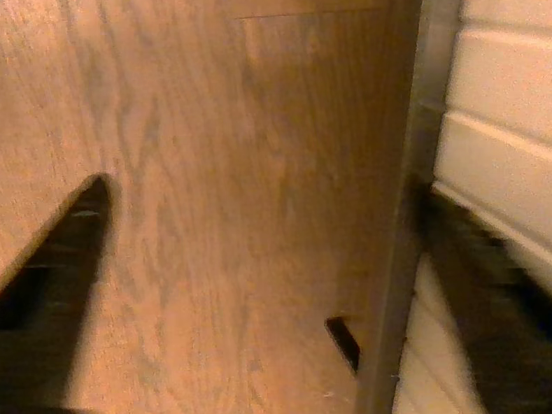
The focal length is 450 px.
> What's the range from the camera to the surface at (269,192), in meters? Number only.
0.434
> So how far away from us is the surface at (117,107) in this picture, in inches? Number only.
14.0
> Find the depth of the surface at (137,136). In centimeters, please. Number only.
37.1
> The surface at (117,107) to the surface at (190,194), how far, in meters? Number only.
0.102
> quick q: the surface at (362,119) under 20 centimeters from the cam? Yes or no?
no
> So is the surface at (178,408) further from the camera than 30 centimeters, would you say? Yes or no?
yes
